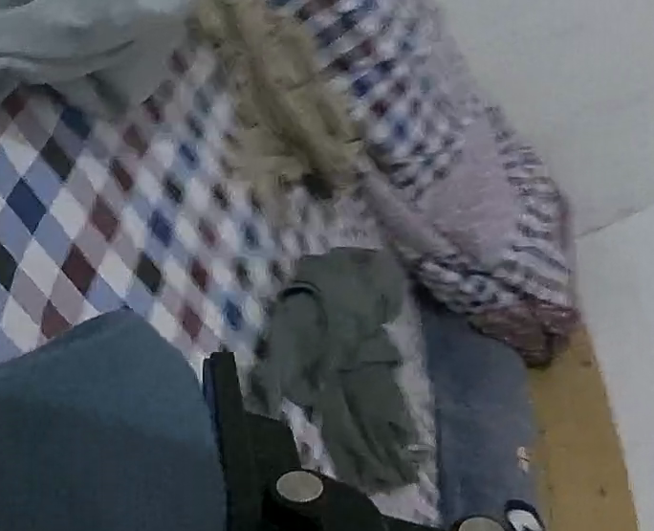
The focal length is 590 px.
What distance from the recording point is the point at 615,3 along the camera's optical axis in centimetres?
126.3

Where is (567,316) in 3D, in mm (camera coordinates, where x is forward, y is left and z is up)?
(1289, -566, -122)

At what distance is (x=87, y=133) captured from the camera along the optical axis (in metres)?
0.363

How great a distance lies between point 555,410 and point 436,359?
15.67 inches

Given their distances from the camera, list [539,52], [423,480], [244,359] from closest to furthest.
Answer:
[244,359]
[423,480]
[539,52]

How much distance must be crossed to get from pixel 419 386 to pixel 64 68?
3.073 feet

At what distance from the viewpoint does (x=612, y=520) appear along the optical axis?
3.644 ft

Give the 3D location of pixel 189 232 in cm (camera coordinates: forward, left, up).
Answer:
(45.1, 10.7, 2.5)

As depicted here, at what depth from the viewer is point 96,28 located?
27.2cm

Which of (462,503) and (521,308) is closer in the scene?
(462,503)

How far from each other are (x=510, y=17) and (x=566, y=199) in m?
0.589

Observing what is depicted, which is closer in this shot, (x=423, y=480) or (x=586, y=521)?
(x=423, y=480)

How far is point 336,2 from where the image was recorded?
2.569 feet

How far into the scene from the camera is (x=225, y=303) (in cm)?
46.4

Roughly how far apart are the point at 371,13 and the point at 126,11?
59.7cm

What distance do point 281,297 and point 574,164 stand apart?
1322 mm

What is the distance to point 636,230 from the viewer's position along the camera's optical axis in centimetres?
166.7

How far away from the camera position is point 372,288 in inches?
22.38

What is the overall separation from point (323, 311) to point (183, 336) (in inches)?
6.47

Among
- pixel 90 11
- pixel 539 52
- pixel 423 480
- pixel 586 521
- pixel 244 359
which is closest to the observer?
pixel 90 11

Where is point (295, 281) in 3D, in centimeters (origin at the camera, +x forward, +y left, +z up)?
(55.5, 2.9, -1.5)

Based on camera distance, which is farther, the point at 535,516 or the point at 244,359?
the point at 535,516

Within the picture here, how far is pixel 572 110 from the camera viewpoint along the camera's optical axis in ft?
4.821
